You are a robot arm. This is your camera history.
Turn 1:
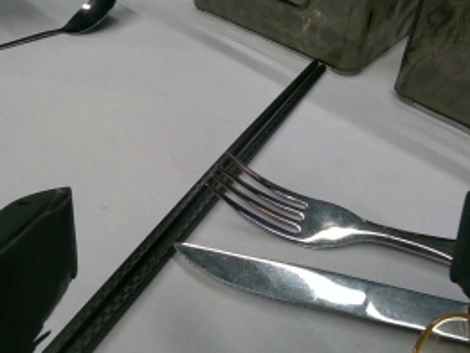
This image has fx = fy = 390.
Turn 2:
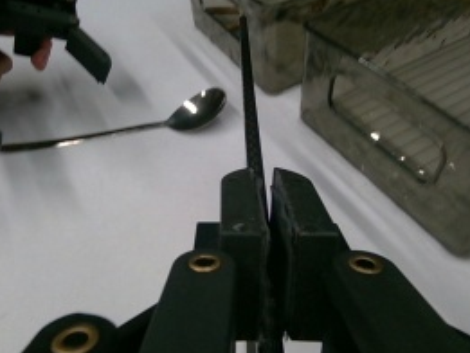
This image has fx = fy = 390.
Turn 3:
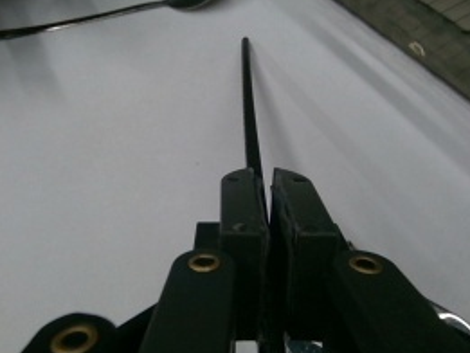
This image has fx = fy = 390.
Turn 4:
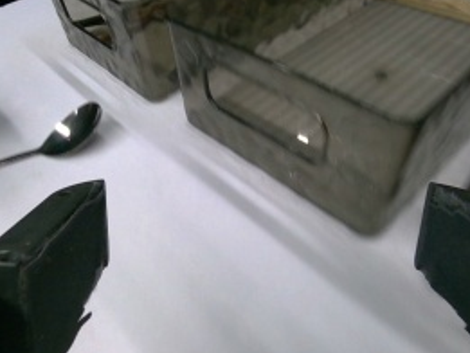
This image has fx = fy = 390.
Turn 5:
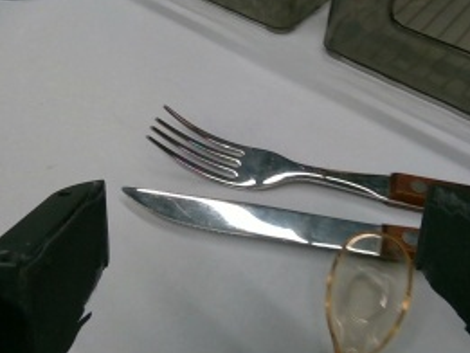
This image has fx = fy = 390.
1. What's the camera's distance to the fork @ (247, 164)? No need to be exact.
approximately 179 mm
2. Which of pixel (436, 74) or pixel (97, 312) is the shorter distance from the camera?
pixel (97, 312)
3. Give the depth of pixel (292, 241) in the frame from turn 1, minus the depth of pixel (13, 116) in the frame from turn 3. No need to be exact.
-65 mm
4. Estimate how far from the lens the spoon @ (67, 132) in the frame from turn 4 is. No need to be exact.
approximately 256 mm
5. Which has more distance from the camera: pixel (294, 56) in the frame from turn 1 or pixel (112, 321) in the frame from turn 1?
pixel (294, 56) in the frame from turn 1
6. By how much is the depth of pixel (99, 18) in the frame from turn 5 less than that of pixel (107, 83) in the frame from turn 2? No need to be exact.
91 mm
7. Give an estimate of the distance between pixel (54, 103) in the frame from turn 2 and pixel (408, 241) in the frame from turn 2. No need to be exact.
approximately 297 mm
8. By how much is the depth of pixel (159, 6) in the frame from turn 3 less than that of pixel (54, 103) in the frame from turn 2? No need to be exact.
69 mm
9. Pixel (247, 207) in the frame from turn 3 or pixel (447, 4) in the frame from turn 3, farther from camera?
pixel (447, 4) in the frame from turn 3
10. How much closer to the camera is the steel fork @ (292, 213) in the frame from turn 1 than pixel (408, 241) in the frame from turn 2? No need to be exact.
56 mm
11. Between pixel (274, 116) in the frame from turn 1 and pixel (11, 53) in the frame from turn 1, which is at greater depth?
pixel (11, 53) in the frame from turn 1
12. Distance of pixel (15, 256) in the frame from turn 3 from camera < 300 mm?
yes
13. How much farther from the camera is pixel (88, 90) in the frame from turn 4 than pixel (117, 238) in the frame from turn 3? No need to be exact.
134 mm
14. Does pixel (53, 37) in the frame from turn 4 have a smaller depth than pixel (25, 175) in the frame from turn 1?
no
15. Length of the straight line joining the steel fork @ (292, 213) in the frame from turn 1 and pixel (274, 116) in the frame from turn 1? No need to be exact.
approximately 64 mm
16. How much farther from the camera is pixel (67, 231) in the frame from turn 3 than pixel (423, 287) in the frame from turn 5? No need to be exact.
36 mm
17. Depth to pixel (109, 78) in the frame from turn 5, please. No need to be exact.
approximately 220 mm
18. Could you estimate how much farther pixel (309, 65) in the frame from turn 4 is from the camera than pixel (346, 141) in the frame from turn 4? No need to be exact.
approximately 141 mm
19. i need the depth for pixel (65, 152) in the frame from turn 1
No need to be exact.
approximately 206 mm
